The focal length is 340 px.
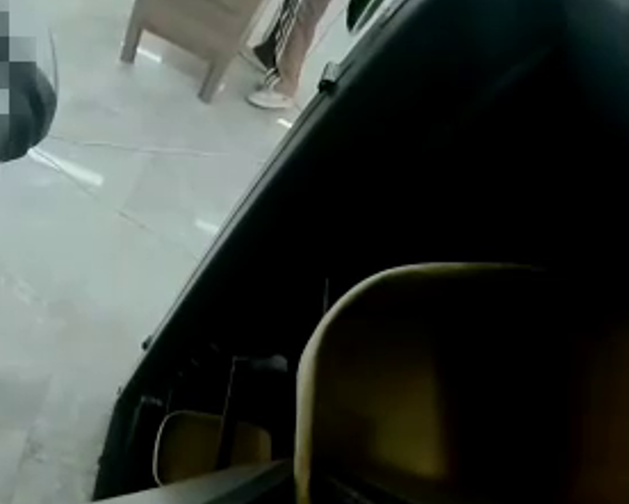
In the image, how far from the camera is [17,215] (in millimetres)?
828

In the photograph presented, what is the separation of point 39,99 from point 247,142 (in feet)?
5.104

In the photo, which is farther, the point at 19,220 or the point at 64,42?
the point at 64,42

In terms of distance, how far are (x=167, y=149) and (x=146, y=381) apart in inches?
38.91

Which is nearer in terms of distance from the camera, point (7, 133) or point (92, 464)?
point (7, 133)

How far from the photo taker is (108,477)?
0.626 metres

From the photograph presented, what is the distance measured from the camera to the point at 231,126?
60.72 inches

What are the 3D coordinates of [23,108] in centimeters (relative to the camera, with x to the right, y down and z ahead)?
(-8.1, -4.3, 7.8)

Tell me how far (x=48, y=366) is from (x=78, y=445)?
0.216 m

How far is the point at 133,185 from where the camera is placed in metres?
1.107

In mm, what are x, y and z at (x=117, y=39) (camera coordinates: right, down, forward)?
(-911, -1021, 1394)

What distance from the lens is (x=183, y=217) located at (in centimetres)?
116.8

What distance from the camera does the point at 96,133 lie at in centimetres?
111.3

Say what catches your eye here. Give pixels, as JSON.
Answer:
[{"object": "container", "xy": [475, 386]}]

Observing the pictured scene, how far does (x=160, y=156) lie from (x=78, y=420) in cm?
94.5

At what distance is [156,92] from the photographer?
4.504 feet

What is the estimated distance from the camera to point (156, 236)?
1.075m

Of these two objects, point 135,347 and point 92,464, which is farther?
point 135,347
